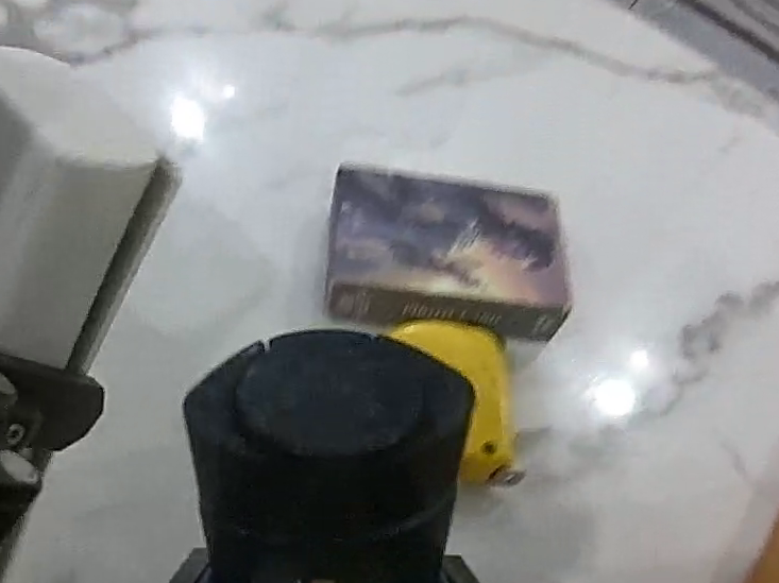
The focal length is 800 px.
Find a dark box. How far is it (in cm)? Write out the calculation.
Position in the image: (416, 246)
Edge pixels: (330, 241), (566, 267)
Span in the image = sqrt((566 - 330)^2 + (267 - 241)^2) = 237 px
Physical span: about 8.9 cm
Depth = focal length * physical span / span in the image = 800 * 8.9 / 237 = 30.0 cm
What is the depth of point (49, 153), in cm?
12.9
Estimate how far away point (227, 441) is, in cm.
10.4
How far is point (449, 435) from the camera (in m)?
0.10
